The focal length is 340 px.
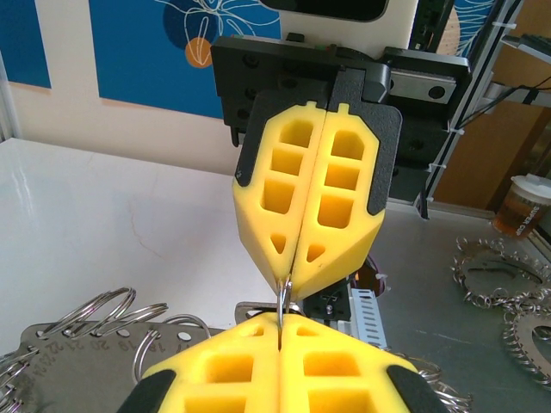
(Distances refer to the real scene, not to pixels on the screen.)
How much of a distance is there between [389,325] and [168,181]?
1.737 feet

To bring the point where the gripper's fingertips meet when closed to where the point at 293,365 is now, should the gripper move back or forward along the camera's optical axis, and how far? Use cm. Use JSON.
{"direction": "back", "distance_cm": 2.8}

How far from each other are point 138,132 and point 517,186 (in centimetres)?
87.1

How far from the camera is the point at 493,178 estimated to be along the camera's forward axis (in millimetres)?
999

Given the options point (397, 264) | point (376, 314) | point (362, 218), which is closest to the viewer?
point (362, 218)

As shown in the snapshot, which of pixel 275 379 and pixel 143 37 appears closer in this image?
pixel 275 379

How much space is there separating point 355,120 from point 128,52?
0.749 metres

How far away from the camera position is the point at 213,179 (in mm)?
786

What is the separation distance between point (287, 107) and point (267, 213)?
41 mm

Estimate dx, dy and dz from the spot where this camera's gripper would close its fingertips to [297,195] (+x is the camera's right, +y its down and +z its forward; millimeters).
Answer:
(5, -38, 18)

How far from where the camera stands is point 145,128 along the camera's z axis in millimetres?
798

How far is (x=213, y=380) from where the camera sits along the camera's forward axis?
0.072 m

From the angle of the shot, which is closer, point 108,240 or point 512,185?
point 108,240

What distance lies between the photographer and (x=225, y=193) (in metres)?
0.744

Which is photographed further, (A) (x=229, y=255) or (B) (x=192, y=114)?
(B) (x=192, y=114)

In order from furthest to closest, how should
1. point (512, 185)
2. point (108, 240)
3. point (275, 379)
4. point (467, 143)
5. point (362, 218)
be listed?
point (467, 143)
point (512, 185)
point (108, 240)
point (362, 218)
point (275, 379)

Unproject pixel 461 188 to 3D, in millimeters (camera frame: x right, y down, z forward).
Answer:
(550, -53, 996)

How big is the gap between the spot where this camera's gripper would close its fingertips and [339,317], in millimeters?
431

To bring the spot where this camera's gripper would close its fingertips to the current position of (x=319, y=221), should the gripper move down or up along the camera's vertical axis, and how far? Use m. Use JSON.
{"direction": "up", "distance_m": 0.030}

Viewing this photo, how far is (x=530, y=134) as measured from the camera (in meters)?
0.922

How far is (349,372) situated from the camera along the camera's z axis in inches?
2.79

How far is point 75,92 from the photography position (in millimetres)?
768

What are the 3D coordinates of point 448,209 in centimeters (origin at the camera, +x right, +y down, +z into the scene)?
(42.9, 0.9, 83.4)

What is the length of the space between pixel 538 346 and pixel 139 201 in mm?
717

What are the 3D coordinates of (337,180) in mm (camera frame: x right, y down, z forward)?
(21, -9, 115)

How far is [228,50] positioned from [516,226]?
0.851 m

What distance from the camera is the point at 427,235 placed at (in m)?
0.728
